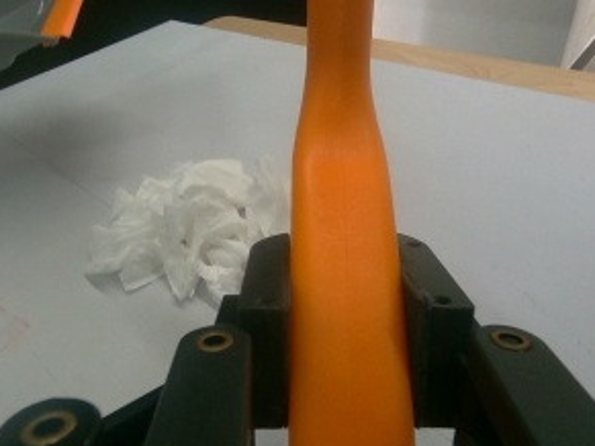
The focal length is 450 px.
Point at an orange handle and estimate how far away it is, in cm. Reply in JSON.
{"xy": [352, 414], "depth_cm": 7.4}
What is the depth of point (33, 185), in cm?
35.3
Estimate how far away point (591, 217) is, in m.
0.252
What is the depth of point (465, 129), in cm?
33.6
